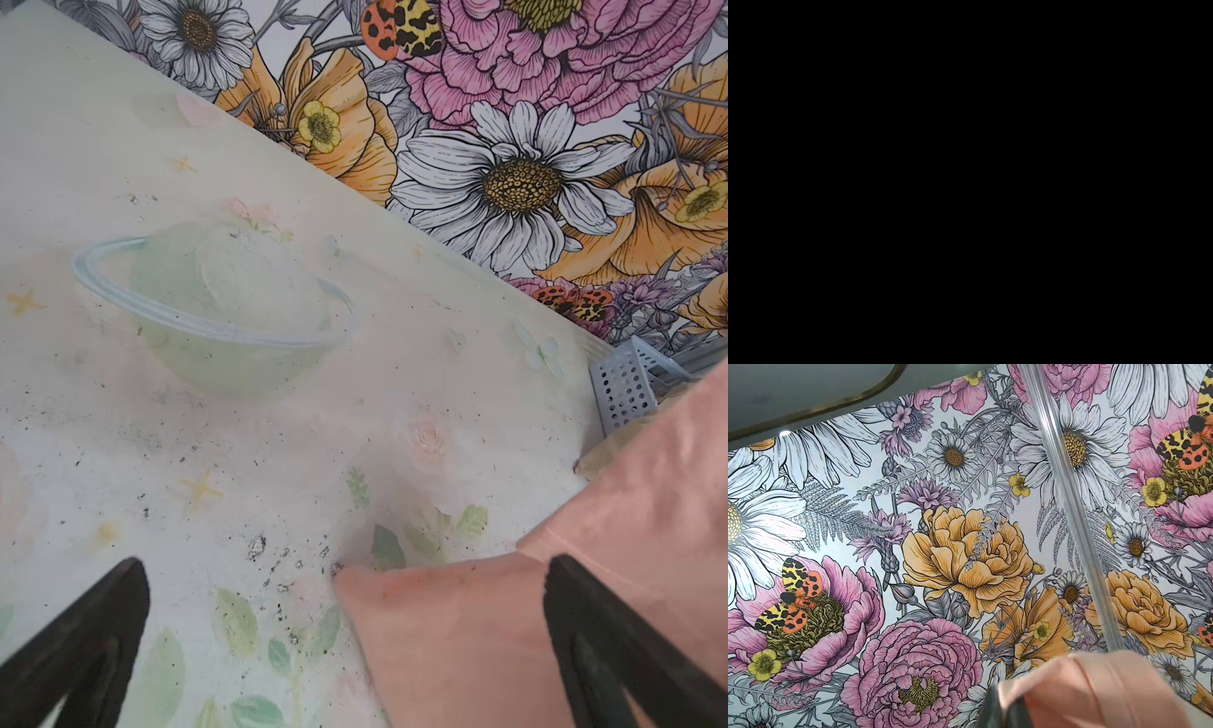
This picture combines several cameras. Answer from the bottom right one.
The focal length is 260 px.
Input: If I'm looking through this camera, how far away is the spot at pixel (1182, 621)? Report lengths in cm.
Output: Close to 56.0 centimetres.
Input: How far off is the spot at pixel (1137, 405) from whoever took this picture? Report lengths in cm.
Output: 47.3 centimetres or so.
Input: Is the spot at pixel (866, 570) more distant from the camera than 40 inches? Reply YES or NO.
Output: NO
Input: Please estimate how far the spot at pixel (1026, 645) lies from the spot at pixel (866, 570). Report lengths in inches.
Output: Around 19.1 inches.
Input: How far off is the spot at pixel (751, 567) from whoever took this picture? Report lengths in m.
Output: The camera is 0.602 metres from the spot at pixel (751, 567).
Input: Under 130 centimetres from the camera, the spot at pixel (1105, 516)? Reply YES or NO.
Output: YES
